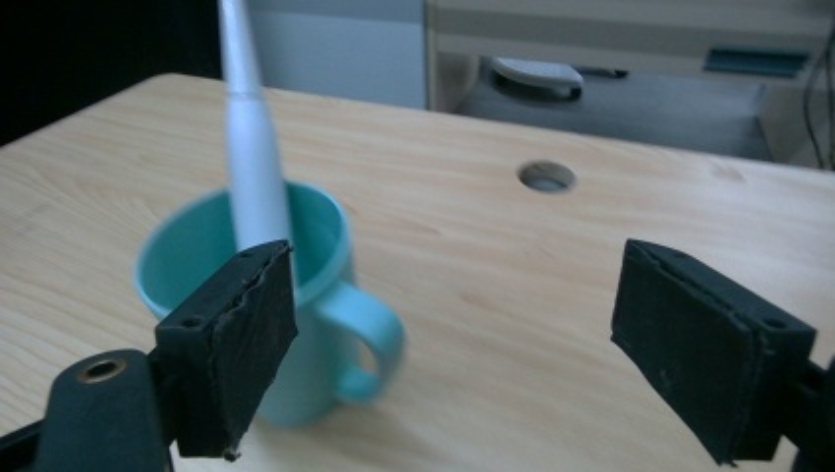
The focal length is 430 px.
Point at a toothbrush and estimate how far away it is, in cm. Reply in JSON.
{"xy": [251, 148], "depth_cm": 18.5}
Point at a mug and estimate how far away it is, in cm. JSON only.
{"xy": [312, 366], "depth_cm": 18.8}
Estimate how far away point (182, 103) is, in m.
0.528
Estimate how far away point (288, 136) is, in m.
0.453
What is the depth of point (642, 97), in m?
1.771
